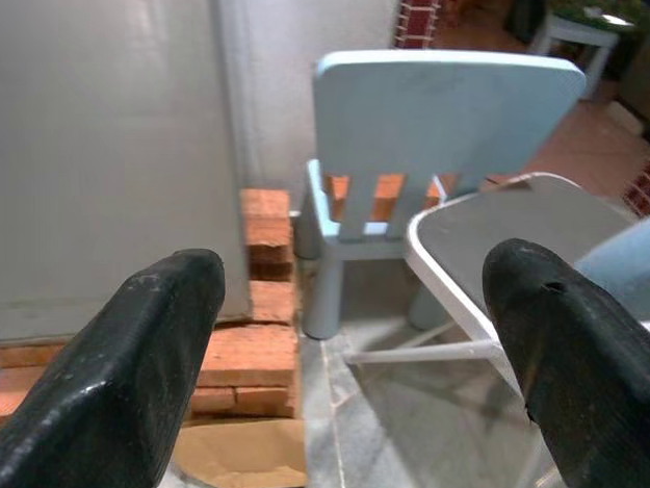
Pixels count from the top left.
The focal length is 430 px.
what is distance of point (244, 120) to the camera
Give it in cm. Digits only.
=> 92.1
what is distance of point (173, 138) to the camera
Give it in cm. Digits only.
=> 48.4
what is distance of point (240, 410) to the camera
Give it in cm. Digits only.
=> 77.9
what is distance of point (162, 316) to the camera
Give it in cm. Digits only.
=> 6.9
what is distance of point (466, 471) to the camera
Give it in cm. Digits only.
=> 77.9
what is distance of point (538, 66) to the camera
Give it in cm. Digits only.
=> 54.0
